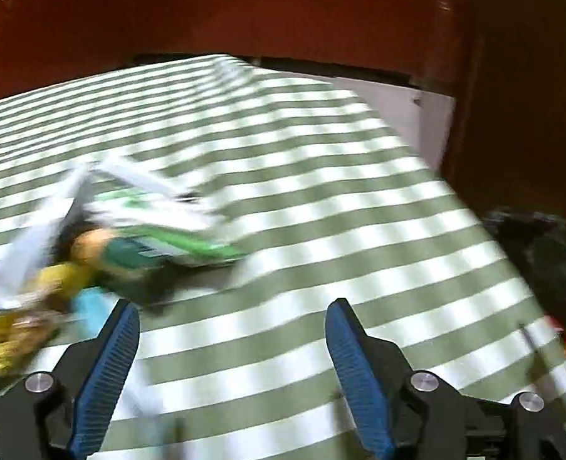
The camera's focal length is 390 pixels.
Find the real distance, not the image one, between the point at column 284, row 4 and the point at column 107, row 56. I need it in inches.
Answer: 35in
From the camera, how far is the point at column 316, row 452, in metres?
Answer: 0.13m
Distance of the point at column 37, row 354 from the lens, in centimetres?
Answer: 16cm
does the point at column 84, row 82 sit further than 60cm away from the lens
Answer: no
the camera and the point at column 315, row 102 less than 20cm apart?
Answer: no
